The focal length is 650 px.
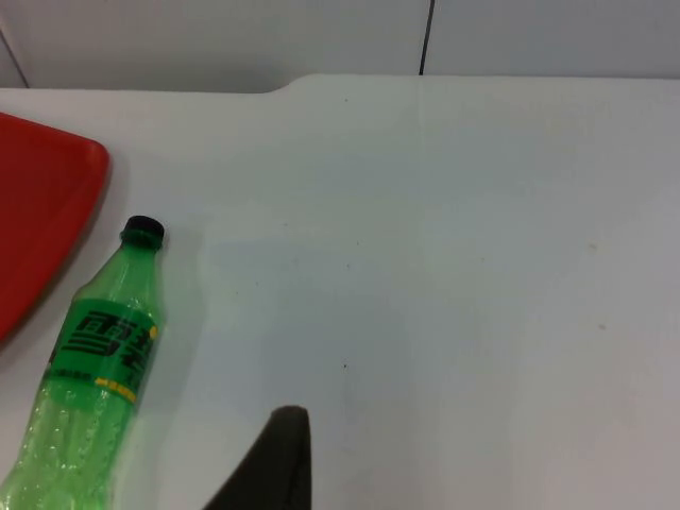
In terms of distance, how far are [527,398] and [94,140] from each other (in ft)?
1.39

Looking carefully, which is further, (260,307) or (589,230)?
(589,230)

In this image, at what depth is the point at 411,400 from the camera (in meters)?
0.47

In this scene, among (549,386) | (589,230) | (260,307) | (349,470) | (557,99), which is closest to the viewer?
(349,470)

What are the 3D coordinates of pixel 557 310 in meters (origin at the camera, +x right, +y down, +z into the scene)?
(0.172, 0.030, 0.513)

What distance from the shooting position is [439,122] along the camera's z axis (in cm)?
61.5

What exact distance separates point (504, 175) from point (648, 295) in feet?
0.52

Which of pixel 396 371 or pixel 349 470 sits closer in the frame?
pixel 349 470

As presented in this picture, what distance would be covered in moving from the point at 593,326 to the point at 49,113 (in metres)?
0.52

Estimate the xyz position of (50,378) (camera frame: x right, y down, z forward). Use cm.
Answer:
(-18.3, 6.7, 41.5)

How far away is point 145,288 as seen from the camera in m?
0.47

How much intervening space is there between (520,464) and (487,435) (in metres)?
0.03

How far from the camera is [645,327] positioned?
50.6 cm

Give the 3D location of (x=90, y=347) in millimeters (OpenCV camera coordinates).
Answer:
(-161, 49, 424)

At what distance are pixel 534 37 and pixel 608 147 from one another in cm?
12.2

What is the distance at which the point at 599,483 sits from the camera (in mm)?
443

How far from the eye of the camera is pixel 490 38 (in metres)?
0.61

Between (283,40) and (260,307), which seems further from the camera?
(283,40)

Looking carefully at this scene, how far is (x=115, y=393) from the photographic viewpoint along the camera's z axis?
42.2cm

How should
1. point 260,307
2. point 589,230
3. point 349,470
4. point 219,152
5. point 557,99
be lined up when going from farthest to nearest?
1. point 557,99
2. point 219,152
3. point 589,230
4. point 260,307
5. point 349,470

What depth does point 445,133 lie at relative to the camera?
0.61 metres

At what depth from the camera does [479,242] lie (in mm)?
545

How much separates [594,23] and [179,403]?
48.9 cm
